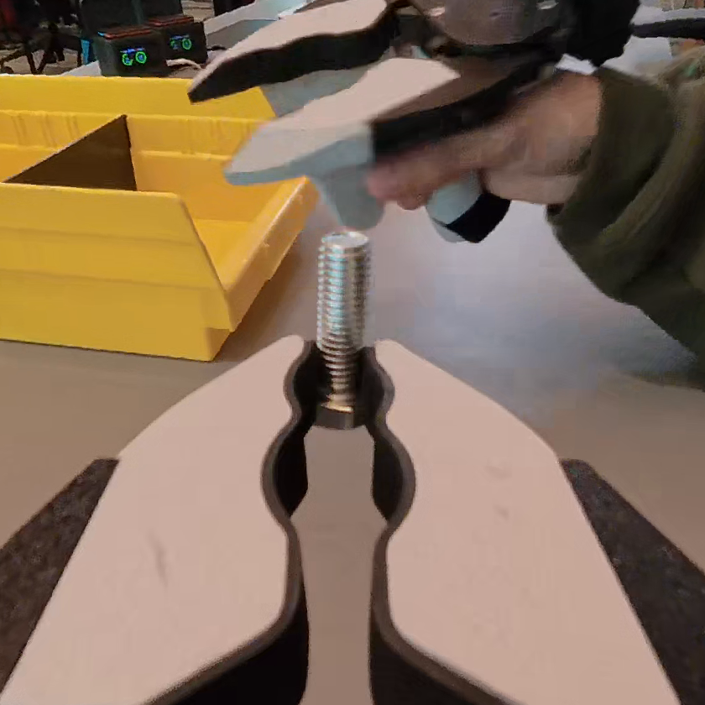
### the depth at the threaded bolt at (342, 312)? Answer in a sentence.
Relative to the camera, the threaded bolt at (342, 312) sits at a depth of 0.127 m.

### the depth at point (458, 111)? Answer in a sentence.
Relative to the camera, point (458, 111) sits at a depth of 0.259 m.

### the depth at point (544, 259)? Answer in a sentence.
Relative to the camera, point (544, 259) sits at a depth of 0.482 m.

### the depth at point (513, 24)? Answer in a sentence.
Relative to the camera, point (513, 24) sits at a depth of 0.271 m.

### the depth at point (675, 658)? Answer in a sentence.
Relative to the camera, point (675, 658) sits at a depth of 0.066 m.

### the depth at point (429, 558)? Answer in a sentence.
Relative to the camera, point (429, 558) sits at a depth of 0.077 m.

